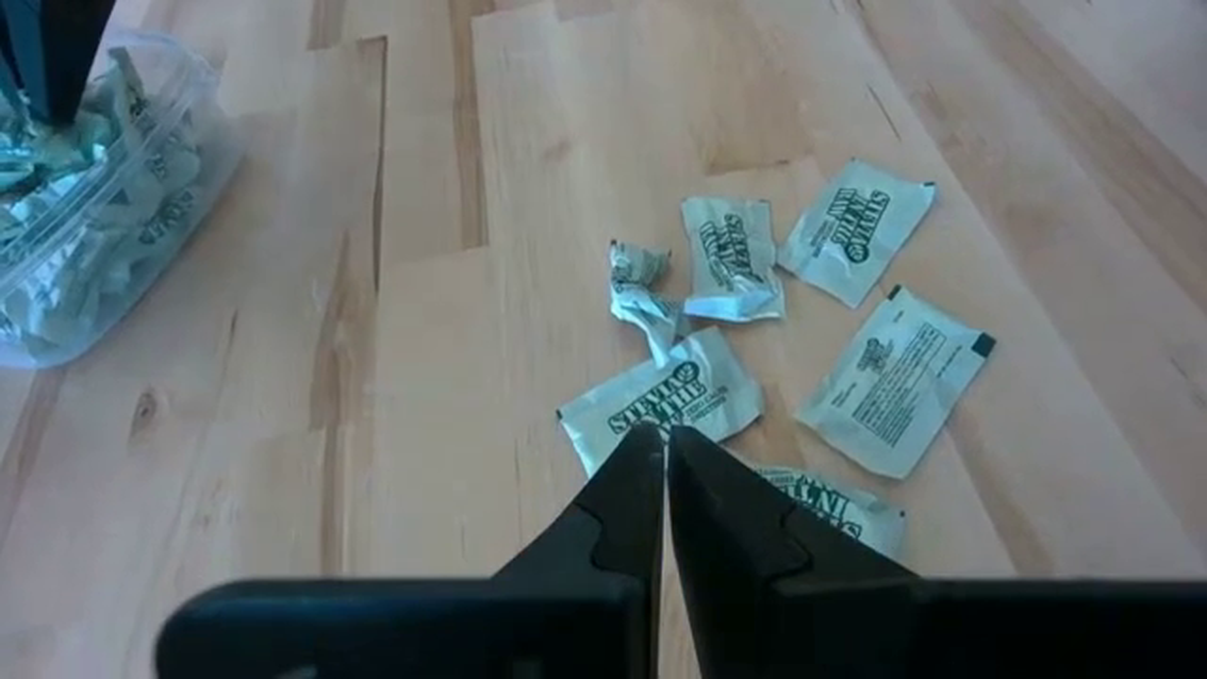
Please report the distance between the lens and the packet at (877, 408).
~182 millimetres
Tell me how wide the packet at (877, 408) is.
~34 millimetres
